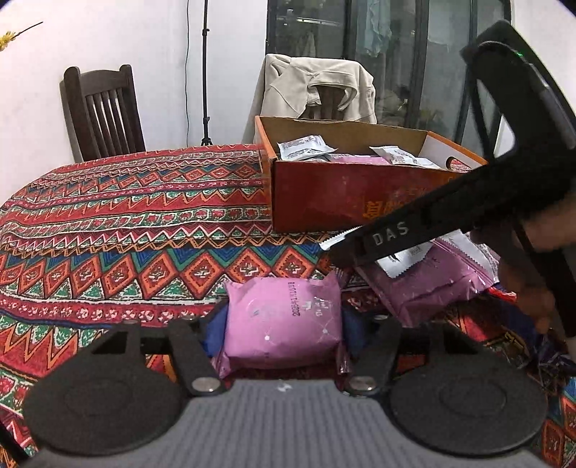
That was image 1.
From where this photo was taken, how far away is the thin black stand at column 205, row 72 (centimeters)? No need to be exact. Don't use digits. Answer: One hundred twenty-nine centimetres
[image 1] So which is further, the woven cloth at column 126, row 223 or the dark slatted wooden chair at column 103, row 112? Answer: The dark slatted wooden chair
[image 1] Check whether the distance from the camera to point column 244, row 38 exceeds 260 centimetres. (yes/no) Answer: No
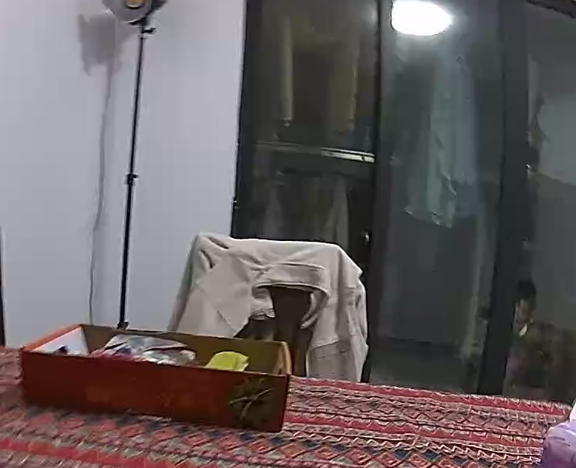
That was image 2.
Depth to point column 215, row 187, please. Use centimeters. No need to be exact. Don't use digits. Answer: Two hundred twenty-two centimetres
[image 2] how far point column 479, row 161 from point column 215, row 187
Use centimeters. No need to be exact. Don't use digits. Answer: One hundred thirteen centimetres
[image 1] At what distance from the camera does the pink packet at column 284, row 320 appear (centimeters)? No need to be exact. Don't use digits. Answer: Thirteen centimetres
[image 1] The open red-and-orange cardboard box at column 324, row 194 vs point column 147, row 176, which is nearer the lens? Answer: The open red-and-orange cardboard box at column 324, row 194
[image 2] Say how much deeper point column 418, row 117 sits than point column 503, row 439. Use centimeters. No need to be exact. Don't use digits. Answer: One hundred seventy-one centimetres
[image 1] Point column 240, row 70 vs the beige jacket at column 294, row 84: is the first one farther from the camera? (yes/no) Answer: Yes
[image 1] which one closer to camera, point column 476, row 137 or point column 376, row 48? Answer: Point column 376, row 48
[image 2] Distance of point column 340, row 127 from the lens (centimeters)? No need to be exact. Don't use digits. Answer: Two hundred forty-three centimetres
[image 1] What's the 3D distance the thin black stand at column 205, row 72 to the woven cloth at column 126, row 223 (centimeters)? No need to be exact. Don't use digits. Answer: One hundred forty-five centimetres
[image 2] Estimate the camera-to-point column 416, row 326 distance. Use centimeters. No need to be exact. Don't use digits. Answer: Two hundred thirty-nine centimetres
